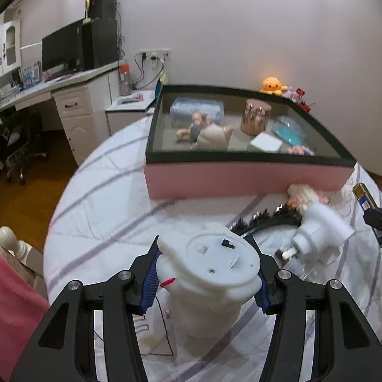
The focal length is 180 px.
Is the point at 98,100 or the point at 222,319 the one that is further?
the point at 98,100

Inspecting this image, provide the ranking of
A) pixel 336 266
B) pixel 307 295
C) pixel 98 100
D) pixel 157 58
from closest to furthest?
pixel 307 295, pixel 336 266, pixel 98 100, pixel 157 58

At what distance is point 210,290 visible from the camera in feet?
0.22

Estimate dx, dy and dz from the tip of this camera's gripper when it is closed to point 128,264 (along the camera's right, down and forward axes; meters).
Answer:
(-0.061, 0.024, 0.006)

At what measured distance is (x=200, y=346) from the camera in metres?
0.09

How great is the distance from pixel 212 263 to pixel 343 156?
0.871ft

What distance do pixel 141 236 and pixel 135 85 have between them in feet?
4.76

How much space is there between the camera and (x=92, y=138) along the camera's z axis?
1048 millimetres

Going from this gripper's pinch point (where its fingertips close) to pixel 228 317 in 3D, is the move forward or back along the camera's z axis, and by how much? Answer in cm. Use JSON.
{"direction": "back", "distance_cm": 4.8}

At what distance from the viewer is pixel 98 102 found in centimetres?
93.9

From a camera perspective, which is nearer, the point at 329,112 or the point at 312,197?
the point at 312,197

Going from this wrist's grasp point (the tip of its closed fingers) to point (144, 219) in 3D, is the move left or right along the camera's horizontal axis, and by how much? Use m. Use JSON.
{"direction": "left", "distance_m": 0.053}

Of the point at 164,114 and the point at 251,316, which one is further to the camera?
the point at 164,114

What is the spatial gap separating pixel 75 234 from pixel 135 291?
121 millimetres

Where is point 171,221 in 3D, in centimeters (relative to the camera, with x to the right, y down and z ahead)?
(-1.8, 2.8, 16.9)

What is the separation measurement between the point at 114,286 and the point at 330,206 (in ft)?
0.83

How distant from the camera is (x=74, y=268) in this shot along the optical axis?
0.13 meters

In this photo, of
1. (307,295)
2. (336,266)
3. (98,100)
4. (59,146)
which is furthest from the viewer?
(59,146)

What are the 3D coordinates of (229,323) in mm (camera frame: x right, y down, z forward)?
(21, 78, 84)

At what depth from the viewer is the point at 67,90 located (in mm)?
770

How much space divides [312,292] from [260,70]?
1439 millimetres

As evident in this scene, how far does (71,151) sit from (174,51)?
1.25 metres

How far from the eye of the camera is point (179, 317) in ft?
0.28

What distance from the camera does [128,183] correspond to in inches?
7.85

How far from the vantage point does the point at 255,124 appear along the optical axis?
27.2 centimetres

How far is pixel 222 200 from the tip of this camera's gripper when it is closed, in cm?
7.0

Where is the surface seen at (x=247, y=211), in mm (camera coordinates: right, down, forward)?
(58, 21, 182)
